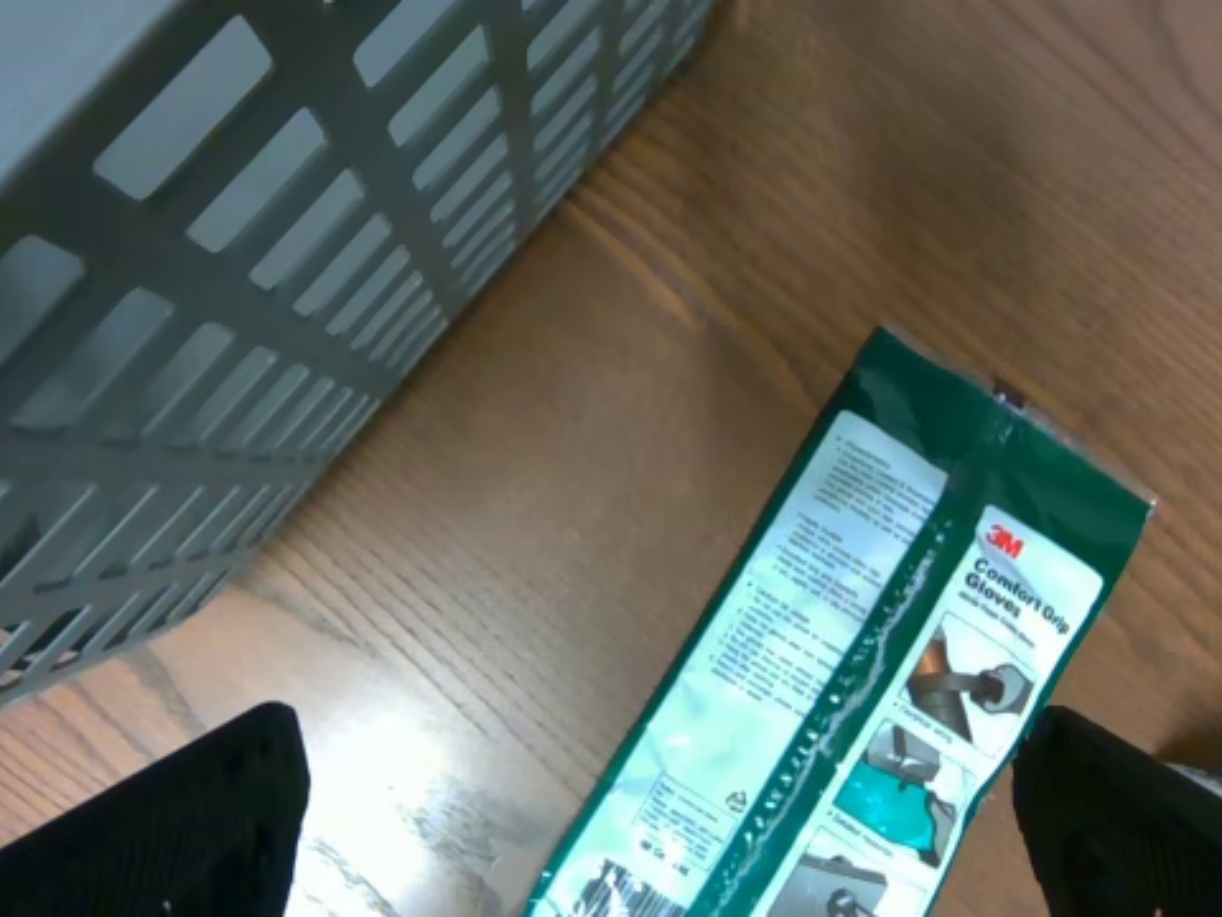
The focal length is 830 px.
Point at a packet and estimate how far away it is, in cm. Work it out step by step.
Location: (940, 543)
Opposite edges: (703, 617), (984, 787)
Size in pixels = √((984 - 703)² + (787 - 617)²) = 328 px
Real size ≈ 12.8 cm
Depth = focal length × real size / size in pixels = 830 × 12.8 / 328 = 32.4 cm
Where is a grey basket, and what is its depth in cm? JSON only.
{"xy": [131, 334], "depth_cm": 12.6}
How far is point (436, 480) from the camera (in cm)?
33.4
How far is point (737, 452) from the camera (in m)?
0.34
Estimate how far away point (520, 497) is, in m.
0.34
